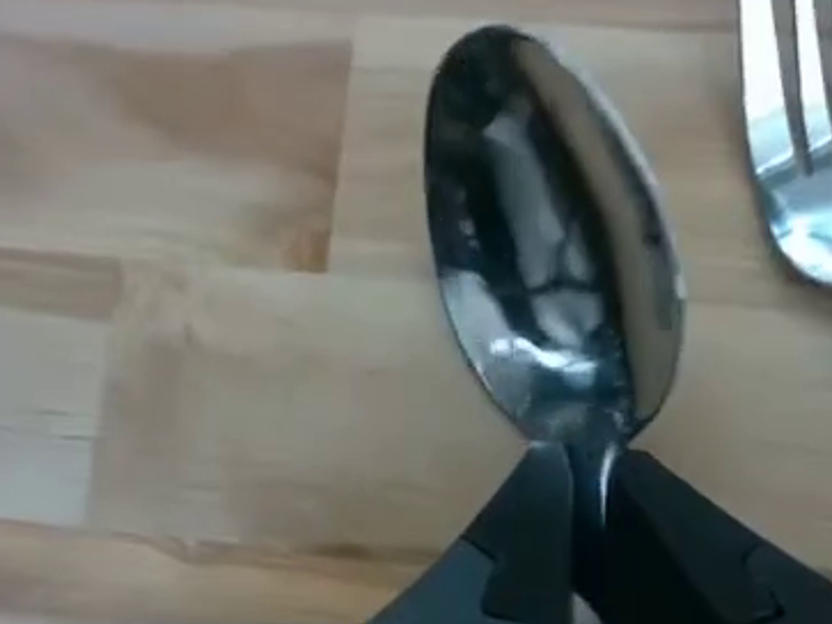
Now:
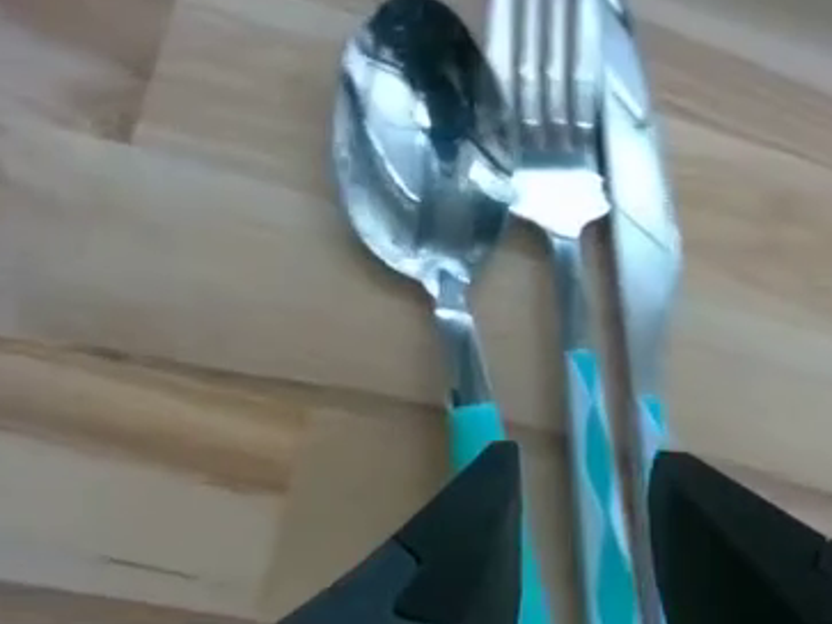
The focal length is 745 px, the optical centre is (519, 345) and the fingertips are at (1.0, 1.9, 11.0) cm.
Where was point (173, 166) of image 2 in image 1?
[381, 289]
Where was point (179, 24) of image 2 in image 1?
[359, 100]
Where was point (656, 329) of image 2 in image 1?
out of view
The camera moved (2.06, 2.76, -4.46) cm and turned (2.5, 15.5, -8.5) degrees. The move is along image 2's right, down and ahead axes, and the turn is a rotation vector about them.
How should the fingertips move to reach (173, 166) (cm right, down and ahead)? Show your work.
Match in image 1: (381, 289)
Lens distortion: small
With the camera's turn undone = (381, 289) rotated by (-2.5, -15.5, 8.5) degrees = (166, 281)
Disparity in y = 281 - 166 = 115 px
Pixels from centre = 281 - 345 = -64 px
Depth = (focal length * move down - pixels from centre * move ahead) / disparity = (745 * 2.76 - (-64) * (-4.46)) / 115 = (2056.2 - 285.44) / 115 = 1770.76 / 115 = 15.4 cm
Right of the camera = (x - centre x) * depth / focal length = (173 - 519) * 15.4 / 745 = -7.2 cm
Down from the camera = (y - centre y) * depth / focal length = (166 - 345) * 15.4 / 745 = -3.7 cm
From the fingertips = (right, down, depth) - fingertips = (-7.2, -3.7, 15.4) - (1.0, 1.9, 11.0) = (-8.2, -5.6, 4.4) cm
Between the fingers? no
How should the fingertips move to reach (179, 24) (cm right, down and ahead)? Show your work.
Match in image 1: (359, 100)
Lens distortion: too large to triangulate
Depth by eye ≈ 15.6 cm
Right of the camera = (x - centre x) * depth / focal length = (179 - 519) * 15.6 / 745 = -7.1 cm
Down from the camera = (y - centre y) * depth / focal length = (24 - 345) * 15.6 / 745 = -6.7 cm
From the fingertips = (right, down, depth) - fingertips = (-7.1, -6.7, 15.6) - (1.0, 1.9, 11.0) = (-8.1, -8.6, 4.6) cm
Between the fingers? no
